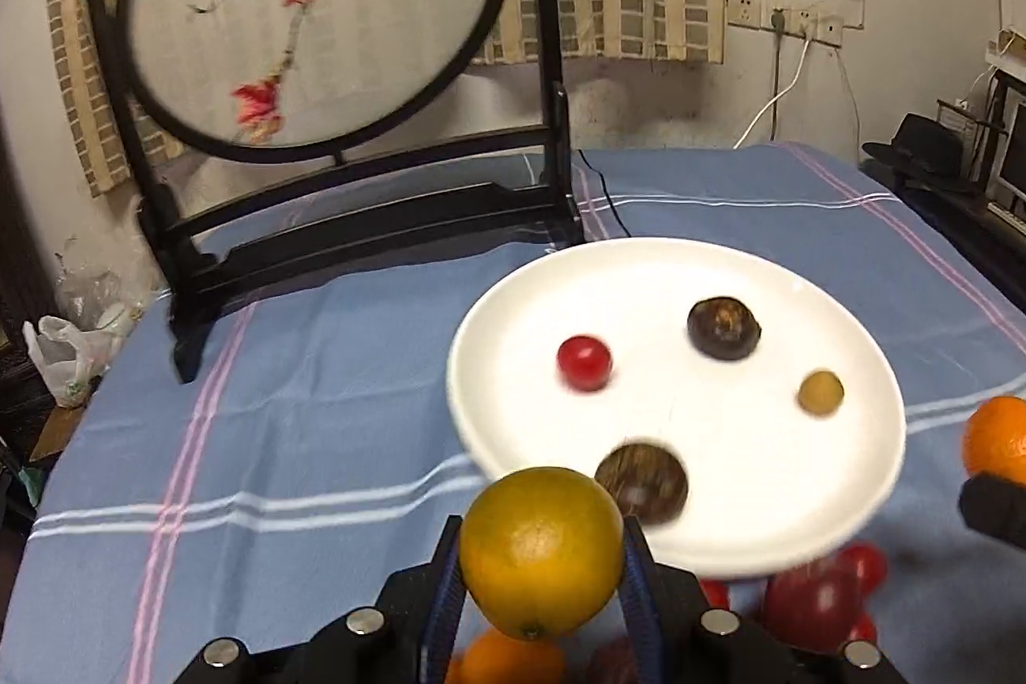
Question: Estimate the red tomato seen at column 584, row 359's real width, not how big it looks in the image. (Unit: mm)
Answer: 29mm

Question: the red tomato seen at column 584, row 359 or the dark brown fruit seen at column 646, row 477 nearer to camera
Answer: the dark brown fruit

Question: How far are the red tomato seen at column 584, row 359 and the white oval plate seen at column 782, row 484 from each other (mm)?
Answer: 122mm

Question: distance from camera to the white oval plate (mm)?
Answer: 220mm

